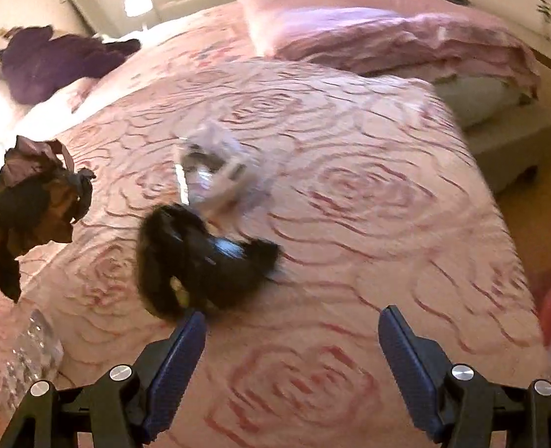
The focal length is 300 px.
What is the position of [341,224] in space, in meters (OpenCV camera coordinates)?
(0.041, 0.000, 0.185)

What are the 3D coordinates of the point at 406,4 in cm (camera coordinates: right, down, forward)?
(42.3, -74.3, 75.2)

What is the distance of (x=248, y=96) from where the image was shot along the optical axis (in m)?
0.32

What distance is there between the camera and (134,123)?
0.33 metres

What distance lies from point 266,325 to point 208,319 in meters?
0.03

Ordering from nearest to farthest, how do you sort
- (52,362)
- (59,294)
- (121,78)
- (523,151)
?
(52,362), (59,294), (523,151), (121,78)

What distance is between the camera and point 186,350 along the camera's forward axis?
0.311ft

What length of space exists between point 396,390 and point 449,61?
78.7 cm

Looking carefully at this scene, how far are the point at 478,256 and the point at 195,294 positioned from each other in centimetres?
16.0

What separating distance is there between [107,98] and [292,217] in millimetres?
1011

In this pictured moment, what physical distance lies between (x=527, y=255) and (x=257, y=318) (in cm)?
96.8

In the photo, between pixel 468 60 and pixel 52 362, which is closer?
pixel 52 362

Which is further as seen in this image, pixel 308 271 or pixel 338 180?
pixel 338 180

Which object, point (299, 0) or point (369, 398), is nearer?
point (369, 398)

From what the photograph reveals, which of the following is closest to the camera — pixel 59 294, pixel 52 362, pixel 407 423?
pixel 407 423

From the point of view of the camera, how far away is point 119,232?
0.22 meters

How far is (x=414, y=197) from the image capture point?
7.40 inches

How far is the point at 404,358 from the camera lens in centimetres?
8.2

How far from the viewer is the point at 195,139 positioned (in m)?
0.22

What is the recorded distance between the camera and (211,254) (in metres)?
0.14

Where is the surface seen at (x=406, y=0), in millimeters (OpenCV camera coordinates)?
(451, -810, 797)

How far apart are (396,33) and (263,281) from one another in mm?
673

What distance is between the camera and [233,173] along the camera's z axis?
191 mm
